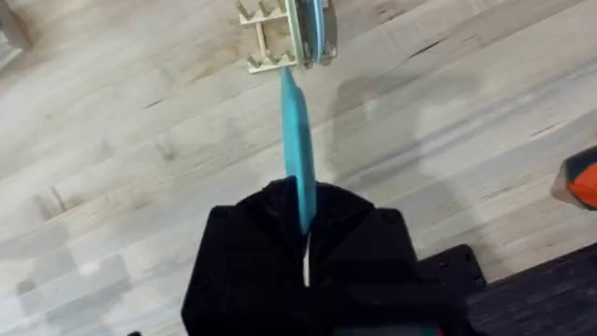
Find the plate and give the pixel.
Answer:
(298, 153)

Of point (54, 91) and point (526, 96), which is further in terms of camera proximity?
point (54, 91)

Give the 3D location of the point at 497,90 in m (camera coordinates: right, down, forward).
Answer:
(0.271, -0.102, 0.474)

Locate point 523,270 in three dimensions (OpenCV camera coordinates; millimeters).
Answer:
(318, 154, 489)

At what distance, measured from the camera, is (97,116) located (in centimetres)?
53.1

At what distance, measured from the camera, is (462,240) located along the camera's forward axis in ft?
1.622

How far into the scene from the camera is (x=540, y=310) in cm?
146.4

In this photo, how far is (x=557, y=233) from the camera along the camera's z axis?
1.579ft

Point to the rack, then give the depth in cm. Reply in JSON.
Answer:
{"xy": [269, 37], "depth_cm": 49.6}

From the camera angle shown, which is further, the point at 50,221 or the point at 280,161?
the point at 50,221

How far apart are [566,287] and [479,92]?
145.8cm

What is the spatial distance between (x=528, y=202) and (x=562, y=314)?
1.387m

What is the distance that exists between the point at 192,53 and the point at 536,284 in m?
1.660

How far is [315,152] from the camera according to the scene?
0.505m

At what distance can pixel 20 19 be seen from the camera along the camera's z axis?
53.1 cm

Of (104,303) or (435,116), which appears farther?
(104,303)

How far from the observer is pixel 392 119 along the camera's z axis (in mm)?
490

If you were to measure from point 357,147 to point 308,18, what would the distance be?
0.624 ft

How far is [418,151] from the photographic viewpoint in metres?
0.490
